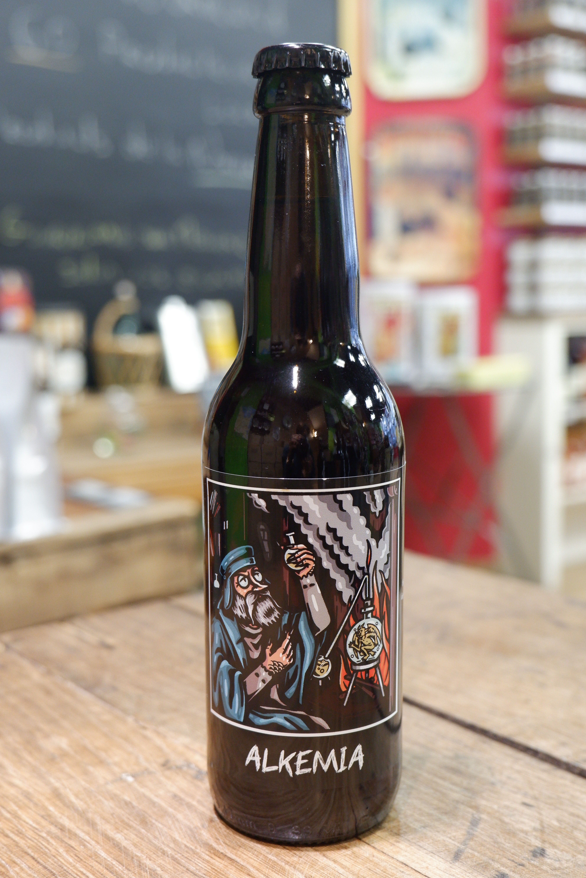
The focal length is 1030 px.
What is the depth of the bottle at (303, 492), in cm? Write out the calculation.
Endpoints: (303, 45), (303, 840)
Real size ≈ 24.5 cm
Size in the image = 840 − 45 = 795 px
Distance = focal length × real size ÷ size in the image = 1030 × 24.5 ÷ 795 = 31.7 cm
